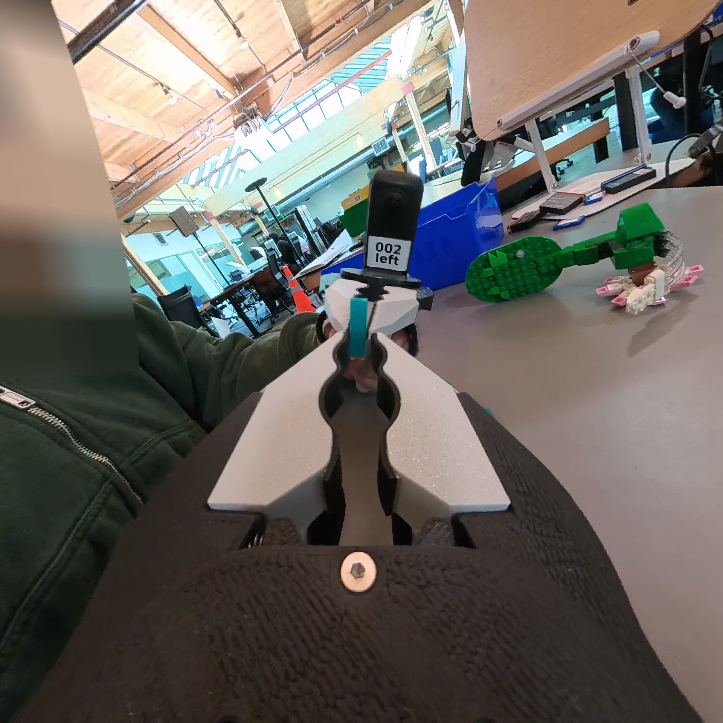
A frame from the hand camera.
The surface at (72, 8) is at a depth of 270.7 cm.
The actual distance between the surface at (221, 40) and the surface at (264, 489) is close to 613.4 cm.
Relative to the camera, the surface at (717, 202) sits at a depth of 31.0 cm.
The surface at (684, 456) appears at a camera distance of 14.4 cm.
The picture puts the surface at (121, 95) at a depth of 402.7 cm.
